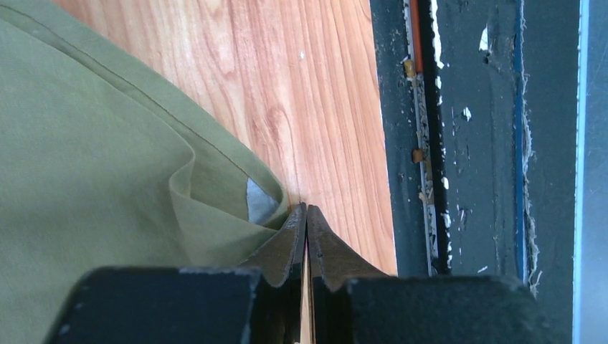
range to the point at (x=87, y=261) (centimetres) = 12
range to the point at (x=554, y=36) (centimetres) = 20
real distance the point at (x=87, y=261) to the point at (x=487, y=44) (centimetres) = 23
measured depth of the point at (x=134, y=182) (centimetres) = 12
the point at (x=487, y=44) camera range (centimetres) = 18
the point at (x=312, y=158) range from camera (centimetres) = 15
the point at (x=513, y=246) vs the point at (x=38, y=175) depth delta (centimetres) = 10
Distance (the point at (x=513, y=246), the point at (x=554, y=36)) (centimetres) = 14
